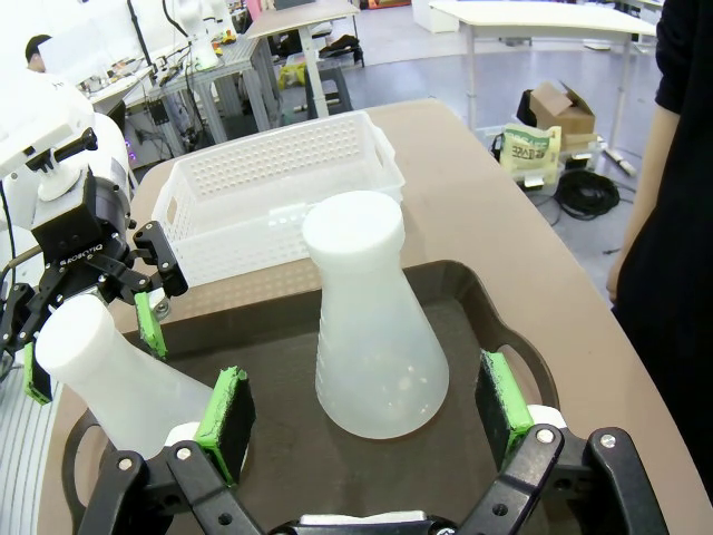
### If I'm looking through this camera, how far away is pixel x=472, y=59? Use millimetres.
In camera coordinates, pixel x=472, y=59 has a depth of 1711 millimetres.

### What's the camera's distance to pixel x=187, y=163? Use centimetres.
From where the picture was taken, pixel x=187, y=163 is about 54.0 centimetres away.

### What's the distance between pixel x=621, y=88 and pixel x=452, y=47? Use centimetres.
The straight-line distance between pixel x=621, y=88 and pixel x=452, y=47 is 273.0 centimetres.

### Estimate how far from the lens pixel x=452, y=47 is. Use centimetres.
From the lens, pixel x=452, y=47 is about 398.8 centimetres away.

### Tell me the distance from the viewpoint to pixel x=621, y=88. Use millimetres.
Pixel x=621, y=88 lies at roughly 1772 millimetres from the camera.

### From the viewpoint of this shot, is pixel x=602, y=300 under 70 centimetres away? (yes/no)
yes

